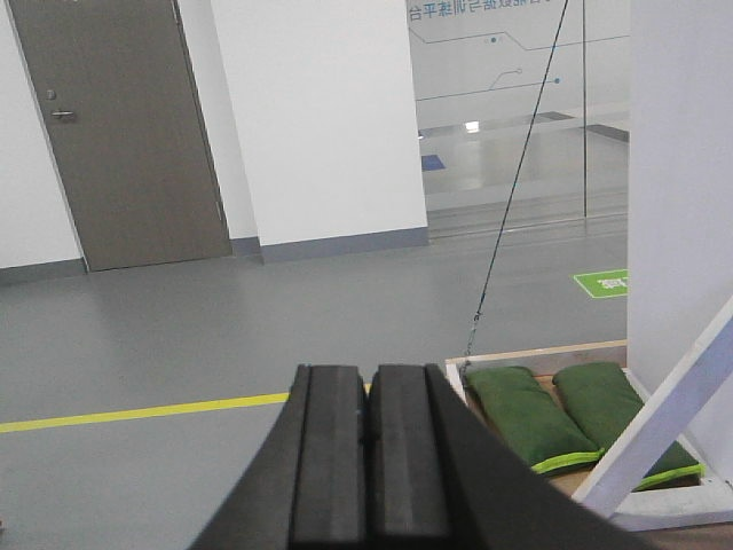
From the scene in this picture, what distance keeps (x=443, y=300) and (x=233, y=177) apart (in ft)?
5.221

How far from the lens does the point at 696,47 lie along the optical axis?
1.139m

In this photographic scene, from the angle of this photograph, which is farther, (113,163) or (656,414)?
(113,163)

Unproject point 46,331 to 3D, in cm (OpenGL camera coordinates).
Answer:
(-153.7, -36.1, -274.8)

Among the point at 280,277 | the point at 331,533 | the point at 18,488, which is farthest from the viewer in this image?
the point at 280,277

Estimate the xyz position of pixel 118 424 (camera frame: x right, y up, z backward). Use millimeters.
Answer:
(-813, -553, -1877)

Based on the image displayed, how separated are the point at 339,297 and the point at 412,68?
1292mm

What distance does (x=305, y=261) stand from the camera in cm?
320.1

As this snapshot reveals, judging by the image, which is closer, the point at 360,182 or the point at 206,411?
the point at 206,411

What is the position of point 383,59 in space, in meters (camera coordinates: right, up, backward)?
(0.089, 1.012, -2.901)

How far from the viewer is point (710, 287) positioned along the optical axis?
120.2 centimetres

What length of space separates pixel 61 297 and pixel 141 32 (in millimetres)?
1539

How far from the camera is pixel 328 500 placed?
7.7 centimetres

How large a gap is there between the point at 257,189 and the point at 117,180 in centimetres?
91.6

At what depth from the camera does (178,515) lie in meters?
1.440

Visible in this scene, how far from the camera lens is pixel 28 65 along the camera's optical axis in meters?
3.191

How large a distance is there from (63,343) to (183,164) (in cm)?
124.3

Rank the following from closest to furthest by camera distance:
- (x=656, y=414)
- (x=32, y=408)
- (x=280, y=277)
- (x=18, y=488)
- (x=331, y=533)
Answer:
1. (x=331, y=533)
2. (x=656, y=414)
3. (x=18, y=488)
4. (x=32, y=408)
5. (x=280, y=277)

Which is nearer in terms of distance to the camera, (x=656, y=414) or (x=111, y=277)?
(x=656, y=414)

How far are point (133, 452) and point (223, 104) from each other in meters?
2.106

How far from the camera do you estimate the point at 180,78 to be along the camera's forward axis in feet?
10.521

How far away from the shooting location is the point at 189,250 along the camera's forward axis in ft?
11.522

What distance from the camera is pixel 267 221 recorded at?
3.176 metres
